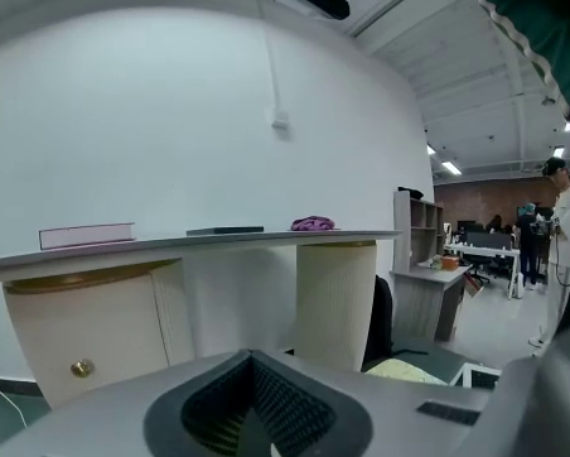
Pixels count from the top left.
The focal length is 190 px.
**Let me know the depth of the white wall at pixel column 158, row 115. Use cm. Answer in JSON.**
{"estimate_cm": 65.6}

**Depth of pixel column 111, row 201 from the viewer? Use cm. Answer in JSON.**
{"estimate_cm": 55.7}

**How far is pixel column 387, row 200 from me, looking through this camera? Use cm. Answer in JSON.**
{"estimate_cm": 137.0}

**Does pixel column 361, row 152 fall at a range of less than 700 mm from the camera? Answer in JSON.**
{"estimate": false}

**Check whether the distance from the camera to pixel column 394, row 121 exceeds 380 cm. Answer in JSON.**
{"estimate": false}

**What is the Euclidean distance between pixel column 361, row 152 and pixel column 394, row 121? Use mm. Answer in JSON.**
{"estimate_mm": 657}

